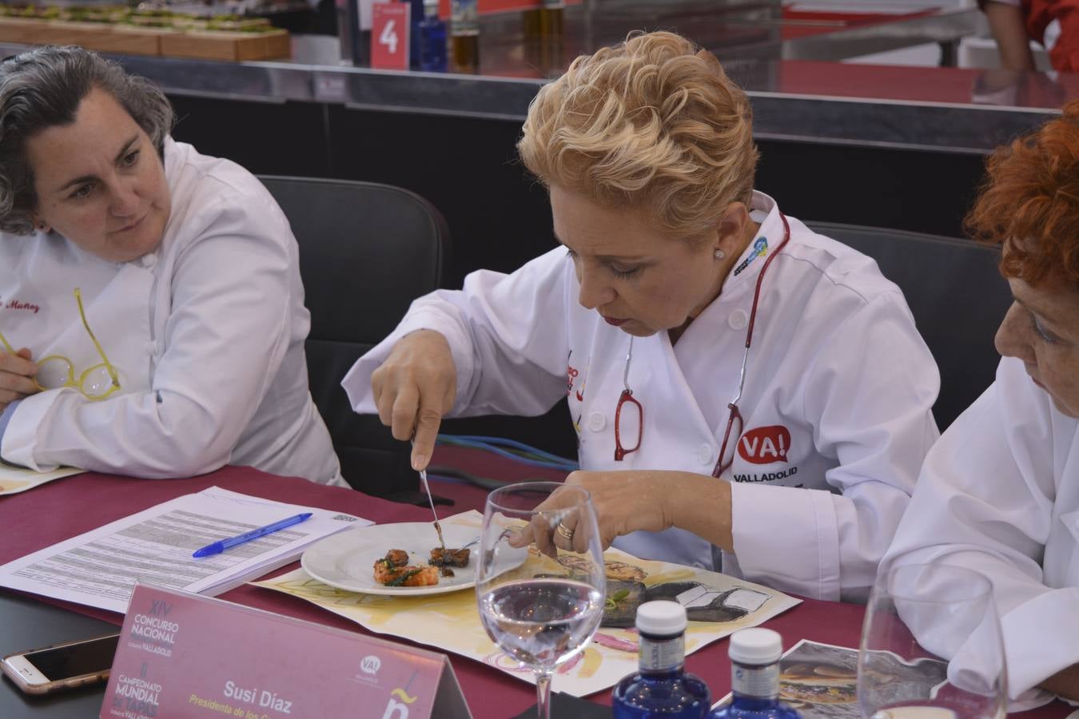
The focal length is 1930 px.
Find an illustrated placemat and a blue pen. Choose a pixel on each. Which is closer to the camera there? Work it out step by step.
Illustrated placemat: at (607, 644), depth: about 135.9 cm
Blue pen: at (249, 536), depth: about 156.2 cm
Depths: 135.9 < 156.2
Closer to the camera: illustrated placemat
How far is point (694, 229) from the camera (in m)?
1.58
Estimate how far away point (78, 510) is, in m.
1.67
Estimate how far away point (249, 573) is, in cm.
149.7
